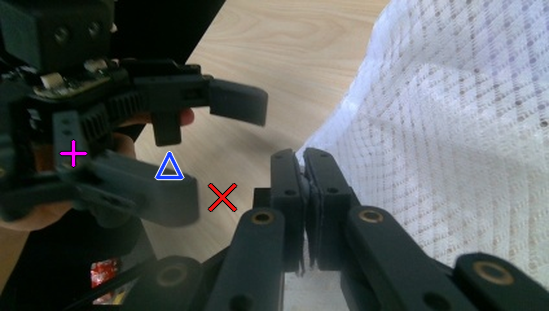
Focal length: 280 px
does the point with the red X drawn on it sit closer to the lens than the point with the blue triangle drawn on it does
Yes.
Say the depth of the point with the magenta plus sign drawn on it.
Approx. 111mm.
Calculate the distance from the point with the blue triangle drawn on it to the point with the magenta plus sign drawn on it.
Approx. 212mm.
